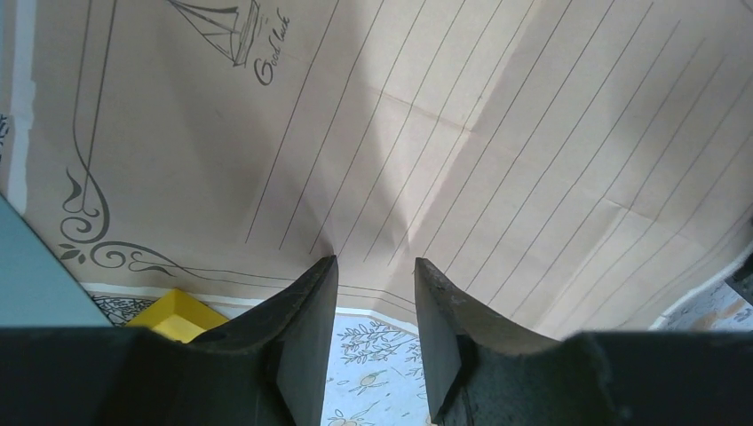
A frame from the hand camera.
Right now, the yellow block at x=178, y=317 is 0.07 m from the gripper tips.
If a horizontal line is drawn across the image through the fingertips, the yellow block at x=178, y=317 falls below it.
